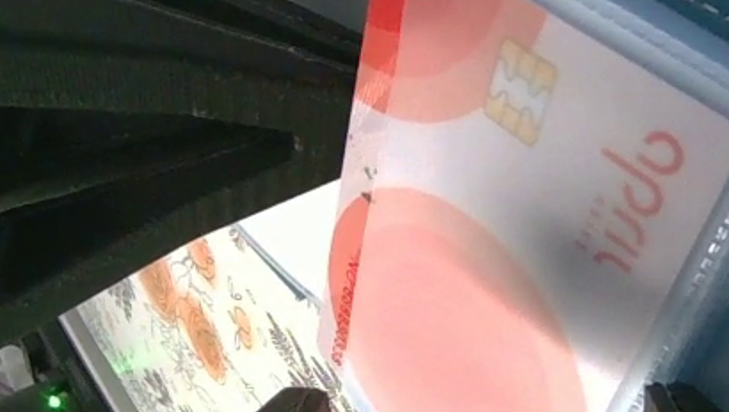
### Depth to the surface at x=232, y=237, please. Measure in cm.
Depth: 21.7 centimeters.

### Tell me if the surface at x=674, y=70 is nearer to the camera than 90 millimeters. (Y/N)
Y

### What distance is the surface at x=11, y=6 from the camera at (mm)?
That's 91 millimeters.

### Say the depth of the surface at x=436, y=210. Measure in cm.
Its depth is about 10.4 centimeters.

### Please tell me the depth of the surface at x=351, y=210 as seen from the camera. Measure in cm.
It's about 12.0 centimeters away.

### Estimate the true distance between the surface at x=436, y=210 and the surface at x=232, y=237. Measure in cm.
12.2 centimeters or so.

